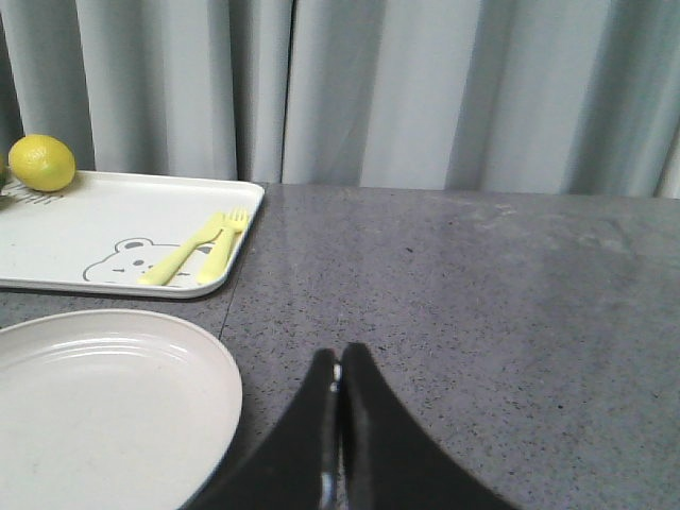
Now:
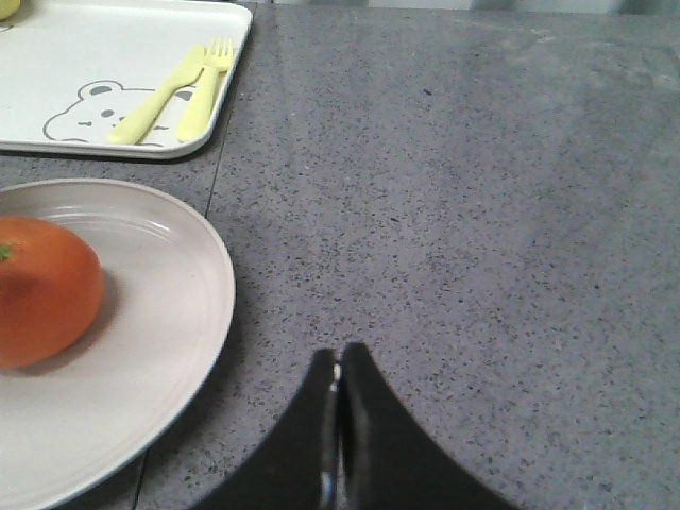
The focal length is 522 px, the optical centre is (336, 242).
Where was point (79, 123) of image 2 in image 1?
[113, 270]
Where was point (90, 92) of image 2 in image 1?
[125, 247]
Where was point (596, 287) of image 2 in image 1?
[560, 407]
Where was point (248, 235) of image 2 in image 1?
[253, 359]
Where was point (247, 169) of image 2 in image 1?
[254, 307]
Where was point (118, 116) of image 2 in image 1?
[147, 265]
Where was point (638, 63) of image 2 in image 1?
[587, 231]
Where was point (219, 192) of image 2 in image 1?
[230, 325]
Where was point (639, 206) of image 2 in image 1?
[594, 342]
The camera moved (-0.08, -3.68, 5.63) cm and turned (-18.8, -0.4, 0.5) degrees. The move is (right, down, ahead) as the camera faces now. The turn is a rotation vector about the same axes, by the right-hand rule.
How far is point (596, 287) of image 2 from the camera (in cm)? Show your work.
In image 1: (560, 407)
Lens distortion: small
Without the rotation = (560, 407) rotated by (18.8, 0.4, -0.5) degrees = (555, 229)
Disparity in y = 229 - 287 = -58 px
Pixels from centre = 229 - 242 = -13 px
Depth = (focal length × move down - pixels from centre × move ahead) / disparity = (522 × (-3.68) - (-13) × 5.63) / (-58) = (-1920.96 - (-73.19)) / (-58) = -1847.77 / (-58) = 31.9 cm
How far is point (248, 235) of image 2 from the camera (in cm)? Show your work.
In image 1: (253, 359)
Lens distortion: small
Without the rotation = (253, 359) rotated by (18.8, 0.4, -0.5) degrees = (259, 186)
Disparity in y = 186 - 235 = -49 px
Pixels from centre = 186 - 242 = -56 px
Depth = (focal length × move down - pixels from centre × move ahead) / disparity = (522 × (-3.68) - (-56) × 5.63) / (-49) = (-1920.96 - (-315.28)) / (-49) = -1605.68 / (-49) = 32.8 cm
